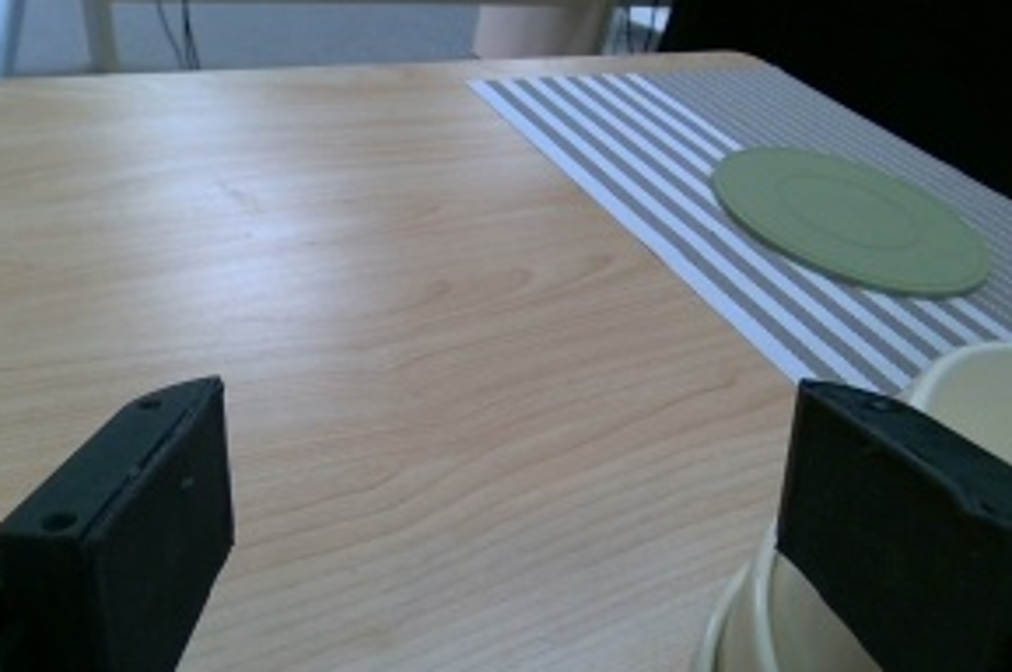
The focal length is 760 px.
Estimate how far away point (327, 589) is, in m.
0.22
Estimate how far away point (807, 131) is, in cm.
54.3
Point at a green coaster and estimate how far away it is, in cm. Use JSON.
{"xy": [859, 225], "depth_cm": 43.5}
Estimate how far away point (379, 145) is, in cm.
43.2
